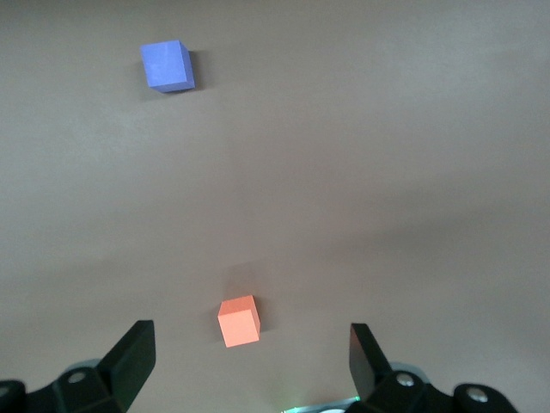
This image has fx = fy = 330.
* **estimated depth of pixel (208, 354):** 66.2 cm
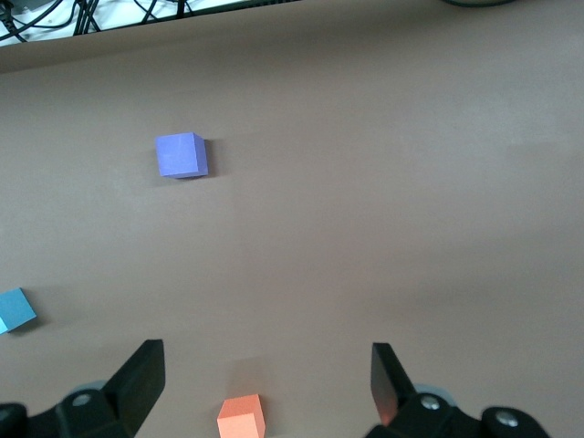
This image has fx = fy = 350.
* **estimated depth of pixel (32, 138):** 59.4 cm
